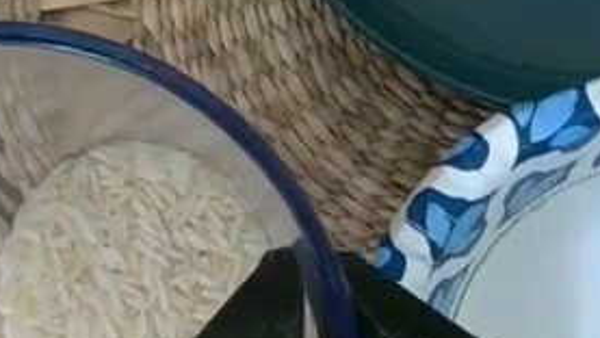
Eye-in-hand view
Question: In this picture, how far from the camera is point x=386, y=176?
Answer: Around 22.5 cm.

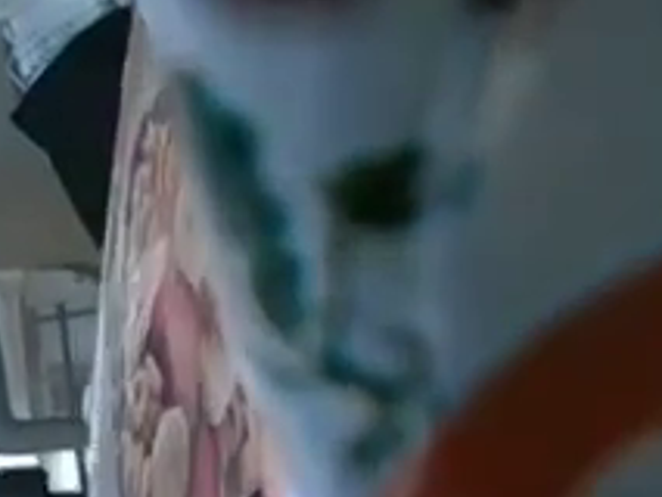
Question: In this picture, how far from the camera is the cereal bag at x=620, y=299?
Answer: Around 4.9 cm.

